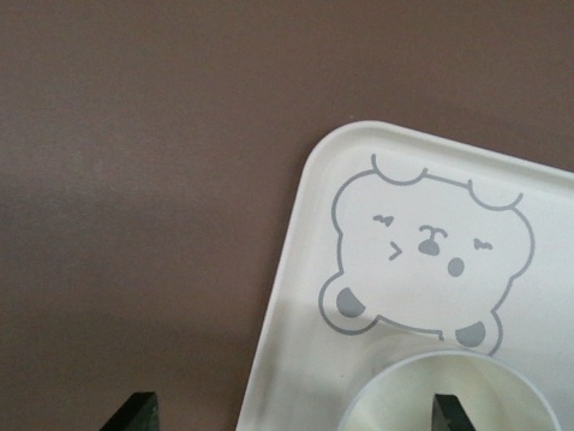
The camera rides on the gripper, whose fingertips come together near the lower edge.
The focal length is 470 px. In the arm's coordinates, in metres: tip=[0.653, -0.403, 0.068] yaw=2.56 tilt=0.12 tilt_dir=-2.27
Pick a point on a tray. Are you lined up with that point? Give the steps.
Tray: pixel (429, 241)
Spot straight below the gripper: (302, 373)
Error right in the image ≈ 0.064 m
Error up in the image ≈ 0.064 m
Image right, in the arm's axes = (cos(yaw), sin(yaw)) = (cos(2.56), sin(2.56)) = (-0.836, 0.549)
Image up, in the arm's axes = (-sin(yaw), cos(yaw)) = (-0.549, -0.836)
Move = error right · image right + error up · image up = 0.064 · (-0.836, 0.549) + 0.064 · (-0.549, -0.836) = (-0.089, -0.018) m
Target = tip + move = (0.653, -0.403) + (-0.089, -0.018) = (0.564, -0.421) m
Length of the move = √((-0.089)² + (-0.018)²) = 0.091 m
Lined up (within 0.02 m)? 0.091 ≥ 0.02, so no
